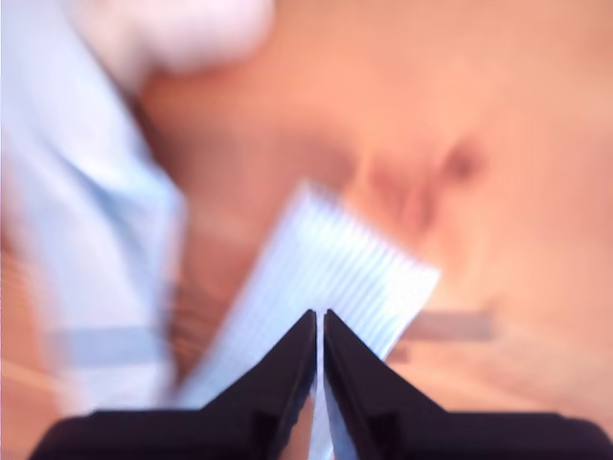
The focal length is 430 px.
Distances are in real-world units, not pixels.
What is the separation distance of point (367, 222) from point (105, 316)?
12.4 centimetres

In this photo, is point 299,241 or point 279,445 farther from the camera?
point 299,241

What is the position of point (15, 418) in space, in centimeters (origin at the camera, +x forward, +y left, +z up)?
(19.9, 13.7, -8.5)

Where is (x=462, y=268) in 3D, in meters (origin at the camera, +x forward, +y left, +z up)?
(0.190, -0.065, -0.016)

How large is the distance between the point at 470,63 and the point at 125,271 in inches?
6.85

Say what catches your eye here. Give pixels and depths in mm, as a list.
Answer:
- blue-grey sock (330, 287): 189 mm

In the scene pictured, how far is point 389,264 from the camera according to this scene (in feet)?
0.622

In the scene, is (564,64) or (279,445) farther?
(564,64)

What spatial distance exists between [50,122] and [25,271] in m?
0.068

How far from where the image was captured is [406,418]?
0.184ft

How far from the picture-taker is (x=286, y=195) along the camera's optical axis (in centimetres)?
19.0

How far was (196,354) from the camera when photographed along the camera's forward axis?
0.640 feet

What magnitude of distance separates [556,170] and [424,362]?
0.330 ft

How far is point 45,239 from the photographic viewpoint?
194 mm

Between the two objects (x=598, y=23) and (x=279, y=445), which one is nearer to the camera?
(x=279, y=445)

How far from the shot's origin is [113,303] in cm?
19.4

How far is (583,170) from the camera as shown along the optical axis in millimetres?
186

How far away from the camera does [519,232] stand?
18.8 centimetres
